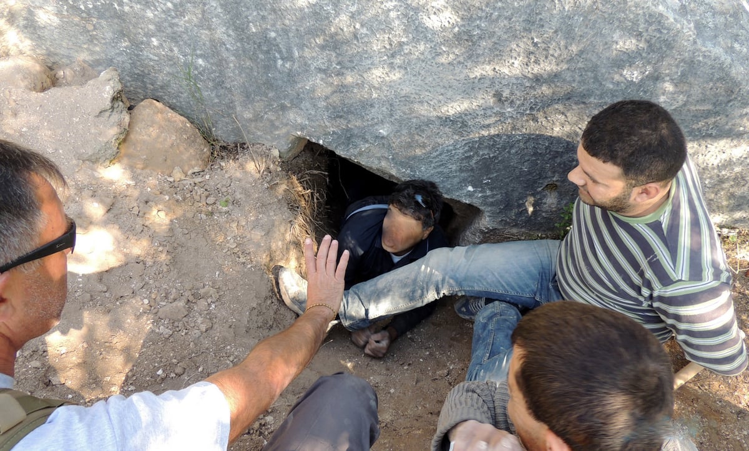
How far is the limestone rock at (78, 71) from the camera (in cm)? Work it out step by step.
Edge pixels: (54, 85), (94, 69)
Real size ≈ 23.6 cm
Size in pixels = √((94 − 54)² + (85 − 69)²) = 43 px
Focal length ≈ 480 px
Distance = focal length × real size / size in pixels = 480 × 23.6 / 43 = 263.4 cm
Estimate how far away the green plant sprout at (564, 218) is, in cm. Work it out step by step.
Edge pixels: (574, 201), (558, 238)
Real size ≈ 24.0 cm
Size in pixels = √((574 − 558)² + (238 − 201)²) = 40 px
Distance = focal length × real size / size in pixels = 480 × 24.0 / 40 = 288.0 cm
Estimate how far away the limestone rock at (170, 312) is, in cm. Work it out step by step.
Edge pixels: (158, 316), (187, 307)
Real size ≈ 15.5 cm
Size in pixels = √((187 − 158)² + (316 − 307)²) = 30 px
Distance = focal length × real size / size in pixels = 480 × 15.5 / 30 = 248.0 cm
